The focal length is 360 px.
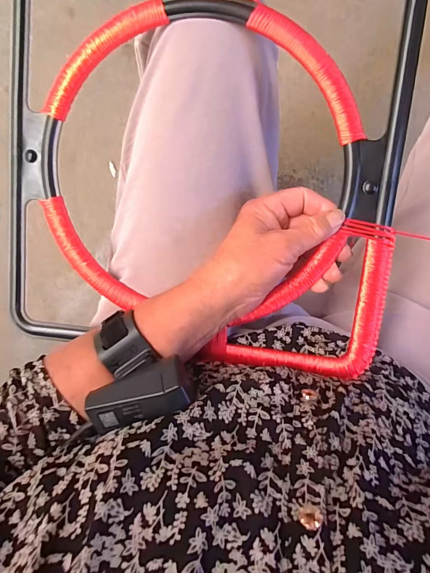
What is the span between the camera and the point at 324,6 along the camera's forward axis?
73.0cm

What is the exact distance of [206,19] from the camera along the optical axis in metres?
0.273

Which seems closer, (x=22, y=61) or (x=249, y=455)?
(x=249, y=455)

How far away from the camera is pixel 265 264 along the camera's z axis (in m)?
0.263

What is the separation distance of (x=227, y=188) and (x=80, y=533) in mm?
252

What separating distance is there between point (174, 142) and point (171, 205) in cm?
5.1

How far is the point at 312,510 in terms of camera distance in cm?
18.9

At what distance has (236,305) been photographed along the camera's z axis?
0.275m

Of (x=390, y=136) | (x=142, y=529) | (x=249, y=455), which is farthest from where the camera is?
(x=390, y=136)

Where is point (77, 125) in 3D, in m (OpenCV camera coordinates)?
(-0.301, -0.355, 0.786)

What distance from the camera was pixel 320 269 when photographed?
30.1cm

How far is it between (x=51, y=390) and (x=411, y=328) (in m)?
0.336

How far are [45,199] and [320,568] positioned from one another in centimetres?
32.3

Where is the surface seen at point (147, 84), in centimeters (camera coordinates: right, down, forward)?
(-5.6, -17.1, 29.9)

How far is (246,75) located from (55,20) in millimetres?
728

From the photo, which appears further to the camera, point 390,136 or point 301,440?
point 390,136

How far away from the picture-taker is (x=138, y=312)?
279 millimetres

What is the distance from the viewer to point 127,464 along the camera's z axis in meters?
0.200

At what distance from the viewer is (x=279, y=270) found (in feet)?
0.877

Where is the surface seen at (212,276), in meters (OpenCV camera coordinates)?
(-0.002, -0.008, 0.268)

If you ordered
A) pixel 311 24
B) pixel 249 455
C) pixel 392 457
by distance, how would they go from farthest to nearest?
pixel 311 24 → pixel 392 457 → pixel 249 455

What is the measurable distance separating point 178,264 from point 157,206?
5.2 centimetres

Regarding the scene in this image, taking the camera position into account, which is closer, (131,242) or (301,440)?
(301,440)
